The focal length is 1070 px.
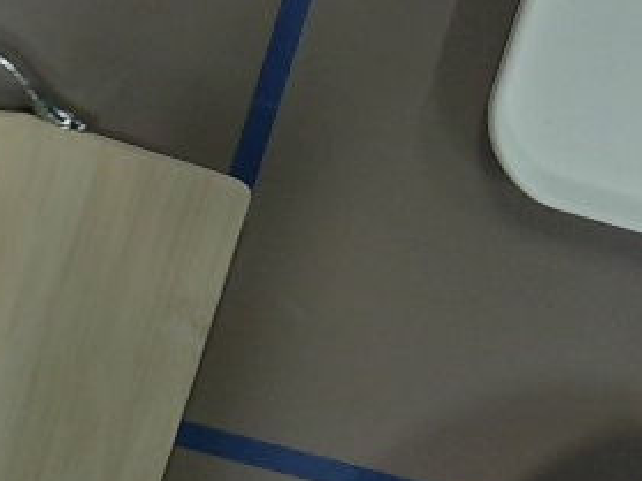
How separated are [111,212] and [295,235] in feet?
0.229

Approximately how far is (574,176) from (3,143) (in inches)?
8.33

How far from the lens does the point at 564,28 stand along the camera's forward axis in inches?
15.91

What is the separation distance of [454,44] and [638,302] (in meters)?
0.125

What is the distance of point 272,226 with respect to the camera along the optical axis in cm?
39.4

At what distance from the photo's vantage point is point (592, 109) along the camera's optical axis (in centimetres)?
41.3

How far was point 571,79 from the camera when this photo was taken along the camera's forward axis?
1.341 feet

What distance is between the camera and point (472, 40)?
401 millimetres

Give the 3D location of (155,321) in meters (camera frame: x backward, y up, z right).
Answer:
(-0.381, -0.029, -0.059)

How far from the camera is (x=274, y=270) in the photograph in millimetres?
397

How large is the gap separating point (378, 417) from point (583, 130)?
133 mm

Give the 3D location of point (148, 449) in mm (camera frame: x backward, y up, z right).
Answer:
(-389, -76, -63)

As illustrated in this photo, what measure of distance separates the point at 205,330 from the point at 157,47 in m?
0.103

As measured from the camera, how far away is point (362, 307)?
0.409 m

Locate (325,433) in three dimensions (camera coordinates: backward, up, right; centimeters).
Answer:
(-41.4, -7.3, 0.1)

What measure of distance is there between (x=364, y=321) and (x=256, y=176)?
0.228ft

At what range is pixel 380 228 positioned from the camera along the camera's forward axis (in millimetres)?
405

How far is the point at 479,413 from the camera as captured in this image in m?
0.428
